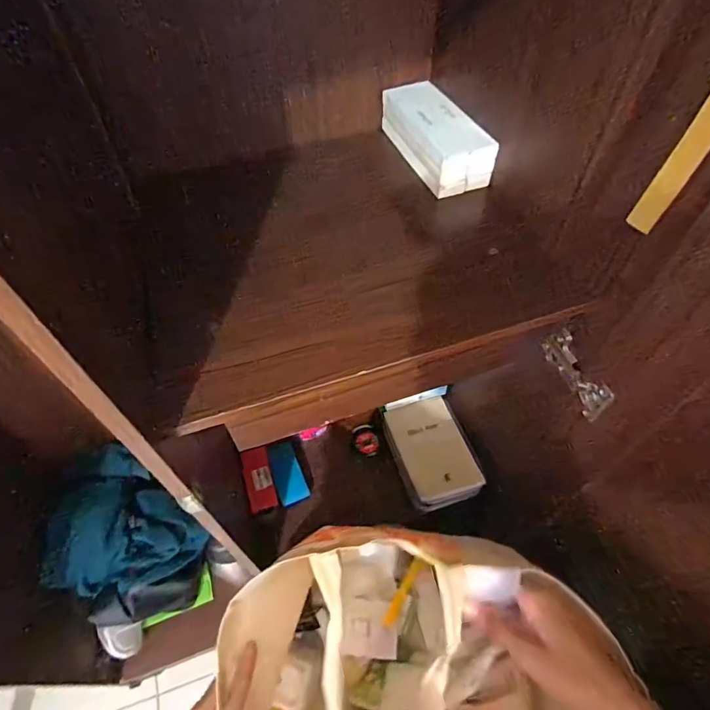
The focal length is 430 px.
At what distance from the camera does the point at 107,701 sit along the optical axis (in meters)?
1.049

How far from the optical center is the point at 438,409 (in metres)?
0.739

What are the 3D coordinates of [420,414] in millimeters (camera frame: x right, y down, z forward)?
(108, 99, 738)

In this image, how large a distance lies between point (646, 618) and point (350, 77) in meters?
0.653

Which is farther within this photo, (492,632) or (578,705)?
(492,632)

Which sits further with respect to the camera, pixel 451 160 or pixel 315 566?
pixel 451 160

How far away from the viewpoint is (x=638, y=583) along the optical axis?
1.406ft

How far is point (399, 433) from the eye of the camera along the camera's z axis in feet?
2.387

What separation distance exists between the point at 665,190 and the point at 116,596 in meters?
0.950

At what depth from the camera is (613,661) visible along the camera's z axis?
35.2 centimetres

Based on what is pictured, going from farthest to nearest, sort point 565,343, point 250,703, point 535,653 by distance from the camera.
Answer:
1. point 565,343
2. point 535,653
3. point 250,703

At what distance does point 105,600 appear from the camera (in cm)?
76.2

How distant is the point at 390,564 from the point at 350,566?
5.3cm

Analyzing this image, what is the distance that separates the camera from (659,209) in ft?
0.776

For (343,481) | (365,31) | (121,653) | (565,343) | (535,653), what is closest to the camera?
(535,653)

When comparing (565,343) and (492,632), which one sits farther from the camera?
(565,343)

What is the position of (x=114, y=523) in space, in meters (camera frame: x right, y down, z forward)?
(-0.436, 0.303, 0.777)

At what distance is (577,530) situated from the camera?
1.594 feet

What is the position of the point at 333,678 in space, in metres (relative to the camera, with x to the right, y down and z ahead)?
(-0.016, 0.234, 0.321)

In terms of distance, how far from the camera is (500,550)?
1.622 feet

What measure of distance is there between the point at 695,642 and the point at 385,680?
1.030 feet

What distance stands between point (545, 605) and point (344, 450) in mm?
451

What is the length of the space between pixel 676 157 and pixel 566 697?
38.2 centimetres
